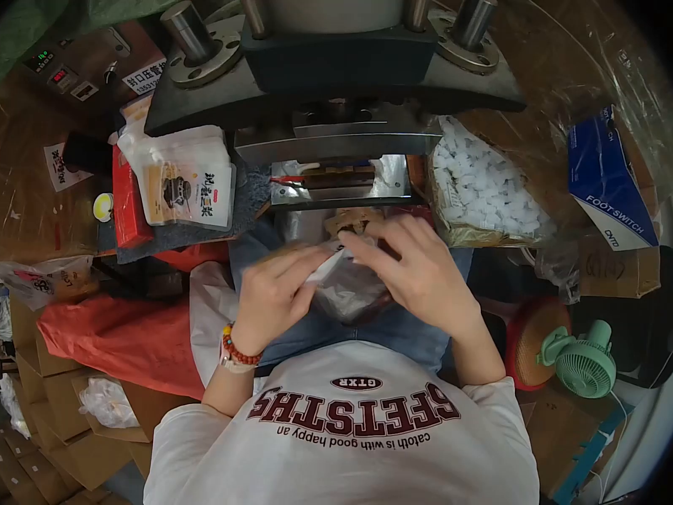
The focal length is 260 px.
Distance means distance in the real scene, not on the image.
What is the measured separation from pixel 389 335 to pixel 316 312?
6.44 inches

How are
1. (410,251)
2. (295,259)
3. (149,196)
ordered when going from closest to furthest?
(410,251)
(295,259)
(149,196)

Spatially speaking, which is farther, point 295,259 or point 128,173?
point 128,173

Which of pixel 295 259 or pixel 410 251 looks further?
pixel 295 259

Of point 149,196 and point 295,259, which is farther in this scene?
point 149,196

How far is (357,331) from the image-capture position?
53.7 centimetres

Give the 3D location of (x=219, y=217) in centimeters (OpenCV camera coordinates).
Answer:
(-18.4, -5.7, 37.9)

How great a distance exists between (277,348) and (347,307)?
174 millimetres

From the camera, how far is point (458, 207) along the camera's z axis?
1.187 feet

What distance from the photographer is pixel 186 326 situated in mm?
769

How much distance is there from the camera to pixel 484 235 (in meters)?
0.33

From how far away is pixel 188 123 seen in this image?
13.0 cm

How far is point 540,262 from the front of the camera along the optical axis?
40.8cm

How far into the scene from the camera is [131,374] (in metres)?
0.41

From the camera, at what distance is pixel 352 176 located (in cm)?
35.7

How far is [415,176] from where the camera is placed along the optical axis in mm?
392

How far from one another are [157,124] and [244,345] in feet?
0.77

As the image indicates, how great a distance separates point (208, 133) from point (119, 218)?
22.3 cm

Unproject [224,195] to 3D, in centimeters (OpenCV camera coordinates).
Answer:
(-17.3, -9.1, 37.1)

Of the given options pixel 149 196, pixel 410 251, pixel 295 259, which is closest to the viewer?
pixel 410 251

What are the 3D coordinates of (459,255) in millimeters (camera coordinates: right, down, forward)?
(280, 5, 541)

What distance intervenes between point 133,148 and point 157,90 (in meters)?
0.31

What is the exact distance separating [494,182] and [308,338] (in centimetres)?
45.9
